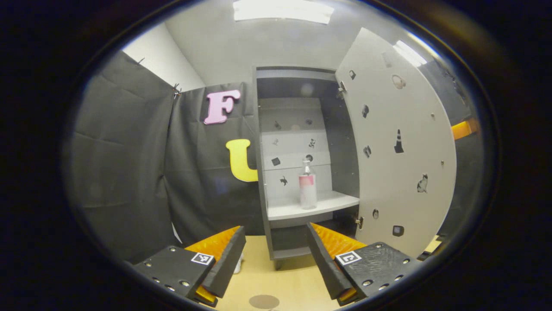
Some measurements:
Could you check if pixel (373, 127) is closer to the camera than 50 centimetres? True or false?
True.
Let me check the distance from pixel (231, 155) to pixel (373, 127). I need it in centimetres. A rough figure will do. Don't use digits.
Eighty-two centimetres.
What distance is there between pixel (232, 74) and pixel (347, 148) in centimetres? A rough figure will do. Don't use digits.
Two hundred sixty-two centimetres.
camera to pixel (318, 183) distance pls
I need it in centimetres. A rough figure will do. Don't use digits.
Seventy-two centimetres.
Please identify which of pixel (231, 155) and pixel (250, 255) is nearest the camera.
Pixel (250, 255).
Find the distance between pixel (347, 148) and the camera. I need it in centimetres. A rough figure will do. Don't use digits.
Fifty-six centimetres.
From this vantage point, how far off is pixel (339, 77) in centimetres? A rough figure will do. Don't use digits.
Forty-eight centimetres.
